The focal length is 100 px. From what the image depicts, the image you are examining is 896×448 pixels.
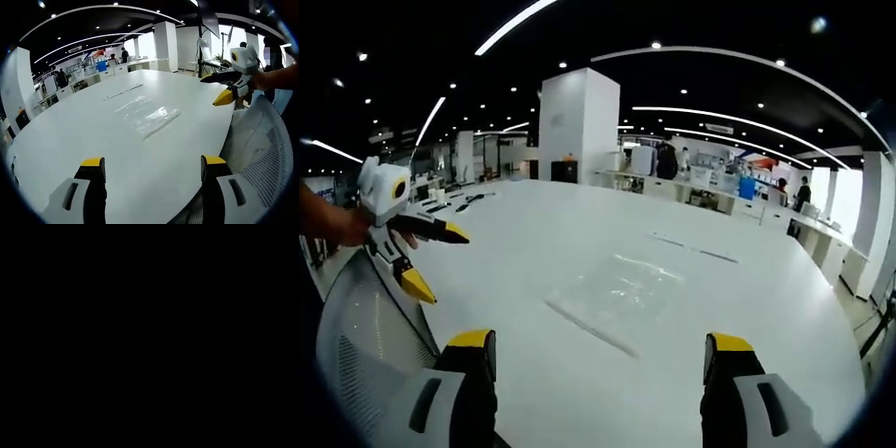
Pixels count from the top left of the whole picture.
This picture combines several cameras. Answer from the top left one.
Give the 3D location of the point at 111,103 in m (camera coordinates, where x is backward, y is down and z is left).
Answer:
(-0.490, -0.049, 0.212)

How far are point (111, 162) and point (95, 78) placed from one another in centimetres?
285.9

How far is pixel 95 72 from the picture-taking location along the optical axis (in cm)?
210.1

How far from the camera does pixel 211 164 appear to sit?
0.077 meters

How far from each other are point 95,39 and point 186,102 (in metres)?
6.941

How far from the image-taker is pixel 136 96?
0.538 m

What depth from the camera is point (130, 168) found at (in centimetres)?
19.8

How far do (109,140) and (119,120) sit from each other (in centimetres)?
9.8

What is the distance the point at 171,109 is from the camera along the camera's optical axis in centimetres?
39.0

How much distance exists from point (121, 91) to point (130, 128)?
0.383m

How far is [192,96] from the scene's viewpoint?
18.86 inches

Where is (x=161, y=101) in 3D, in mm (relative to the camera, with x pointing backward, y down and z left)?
(-460, -54, -42)

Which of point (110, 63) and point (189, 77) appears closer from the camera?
point (189, 77)

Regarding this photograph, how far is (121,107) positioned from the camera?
1.448 ft

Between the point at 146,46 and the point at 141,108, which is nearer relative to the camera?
the point at 141,108

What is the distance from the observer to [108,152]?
0.779 feet

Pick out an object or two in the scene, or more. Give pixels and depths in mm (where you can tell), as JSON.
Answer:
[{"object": "clear plastic zip bag", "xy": [147, 115]}, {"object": "white table", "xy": [70, 126], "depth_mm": 346}]

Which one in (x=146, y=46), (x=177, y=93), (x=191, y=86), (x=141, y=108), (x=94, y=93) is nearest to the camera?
(x=141, y=108)
